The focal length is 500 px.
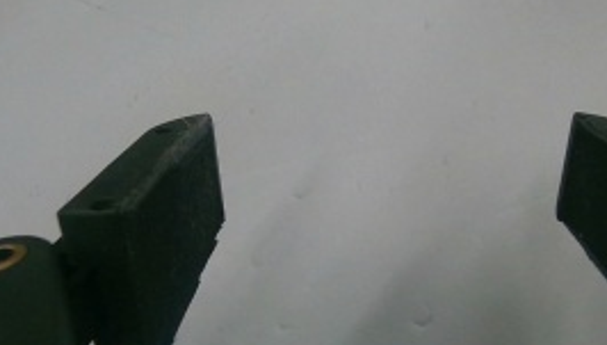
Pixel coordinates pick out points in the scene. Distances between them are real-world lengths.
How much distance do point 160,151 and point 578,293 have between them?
0.096 metres

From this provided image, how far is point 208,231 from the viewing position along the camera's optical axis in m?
0.103

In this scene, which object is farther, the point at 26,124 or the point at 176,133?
the point at 26,124

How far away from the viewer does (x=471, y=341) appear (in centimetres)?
11.2

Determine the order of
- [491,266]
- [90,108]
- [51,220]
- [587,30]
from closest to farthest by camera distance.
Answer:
1. [491,266]
2. [587,30]
3. [51,220]
4. [90,108]

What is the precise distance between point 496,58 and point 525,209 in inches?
2.27

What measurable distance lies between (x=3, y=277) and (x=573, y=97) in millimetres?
142

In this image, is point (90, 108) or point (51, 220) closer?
point (51, 220)

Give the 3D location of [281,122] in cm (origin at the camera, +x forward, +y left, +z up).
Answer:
(17.6, 0.7, 1.8)

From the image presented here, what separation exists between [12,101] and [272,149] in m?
0.147

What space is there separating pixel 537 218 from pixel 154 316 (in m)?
0.095

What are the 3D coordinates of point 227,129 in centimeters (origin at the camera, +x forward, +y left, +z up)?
(18.4, 2.7, 1.6)

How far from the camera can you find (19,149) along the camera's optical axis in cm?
22.3

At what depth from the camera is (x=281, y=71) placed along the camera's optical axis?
0.191m

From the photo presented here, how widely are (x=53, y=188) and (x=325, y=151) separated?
108mm

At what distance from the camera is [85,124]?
0.709 ft

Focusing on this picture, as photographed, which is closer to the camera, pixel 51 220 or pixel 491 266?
pixel 491 266

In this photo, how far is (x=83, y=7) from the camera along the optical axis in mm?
278

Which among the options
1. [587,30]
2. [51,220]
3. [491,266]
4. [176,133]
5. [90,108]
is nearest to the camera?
[176,133]

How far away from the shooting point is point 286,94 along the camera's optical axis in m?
0.183

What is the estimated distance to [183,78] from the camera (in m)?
0.211

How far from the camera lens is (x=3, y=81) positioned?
10.26 inches

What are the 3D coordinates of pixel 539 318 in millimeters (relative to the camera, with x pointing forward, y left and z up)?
(109, -55, -34)
